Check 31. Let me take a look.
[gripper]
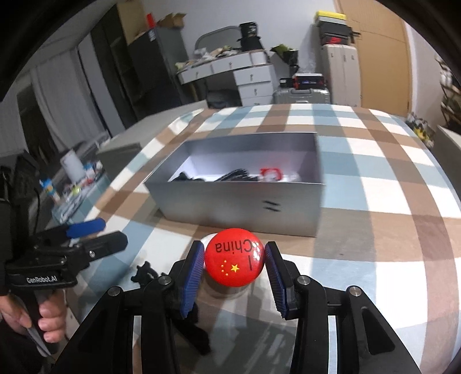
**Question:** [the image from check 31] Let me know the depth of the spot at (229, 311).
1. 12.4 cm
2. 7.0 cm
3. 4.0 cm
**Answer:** 1.

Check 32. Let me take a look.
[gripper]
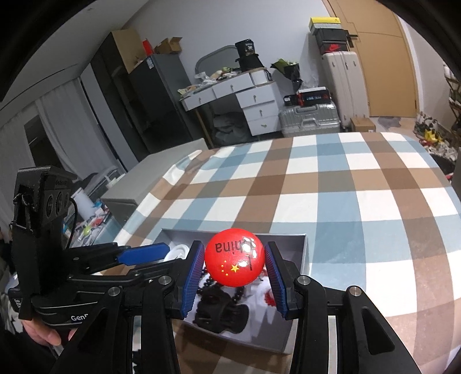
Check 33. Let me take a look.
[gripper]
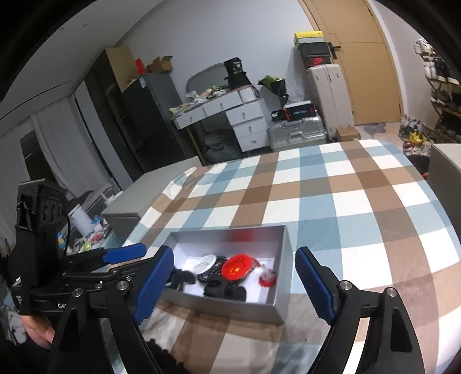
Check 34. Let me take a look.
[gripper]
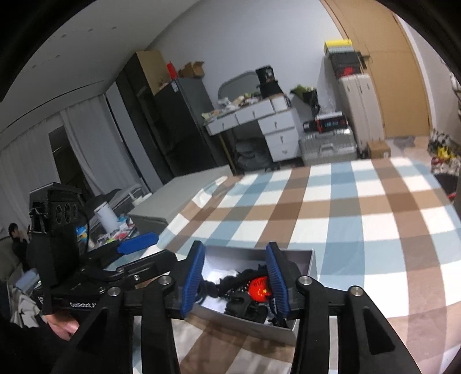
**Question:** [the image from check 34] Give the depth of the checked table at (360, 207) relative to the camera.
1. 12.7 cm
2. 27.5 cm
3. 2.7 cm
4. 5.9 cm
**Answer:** 2.

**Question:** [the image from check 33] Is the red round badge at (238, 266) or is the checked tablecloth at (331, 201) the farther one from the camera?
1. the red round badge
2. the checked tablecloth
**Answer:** 2.

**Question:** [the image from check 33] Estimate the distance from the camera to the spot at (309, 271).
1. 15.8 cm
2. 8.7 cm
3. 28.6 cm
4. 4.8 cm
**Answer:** 2.

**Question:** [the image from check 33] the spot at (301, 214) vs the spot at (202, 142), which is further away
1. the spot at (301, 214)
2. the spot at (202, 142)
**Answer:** 2.

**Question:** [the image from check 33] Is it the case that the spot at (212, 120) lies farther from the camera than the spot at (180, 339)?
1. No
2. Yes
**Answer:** 2.

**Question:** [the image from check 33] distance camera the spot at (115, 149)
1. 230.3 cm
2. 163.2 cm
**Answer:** 1.

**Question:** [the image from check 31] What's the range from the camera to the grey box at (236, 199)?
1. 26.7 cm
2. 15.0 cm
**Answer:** 2.

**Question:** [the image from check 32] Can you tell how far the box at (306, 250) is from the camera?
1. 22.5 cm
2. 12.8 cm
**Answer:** 2.

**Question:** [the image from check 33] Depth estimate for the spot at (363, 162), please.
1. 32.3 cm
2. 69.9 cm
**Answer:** 1.

